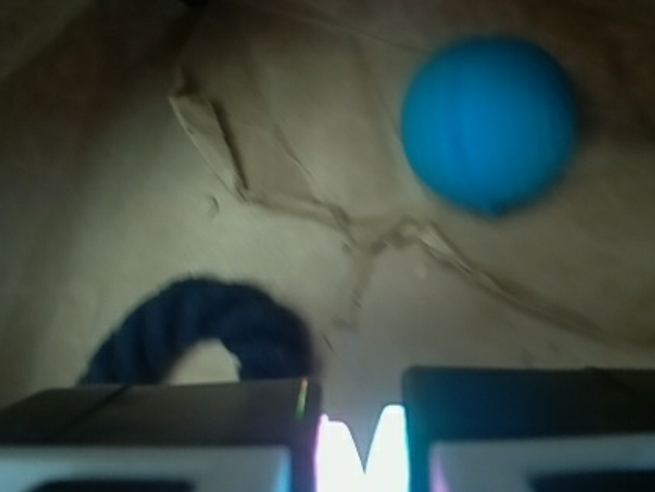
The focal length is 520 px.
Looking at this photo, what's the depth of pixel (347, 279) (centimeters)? Approx. 14.3 centimeters.
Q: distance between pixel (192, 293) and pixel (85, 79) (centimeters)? Approx. 6.4 centimeters.
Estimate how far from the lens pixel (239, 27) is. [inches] Approx. 5.4 inches.
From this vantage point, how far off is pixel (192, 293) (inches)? Approx. 5.6 inches.
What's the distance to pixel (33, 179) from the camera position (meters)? Approx. 0.134 meters.
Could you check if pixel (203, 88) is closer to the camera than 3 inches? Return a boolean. False
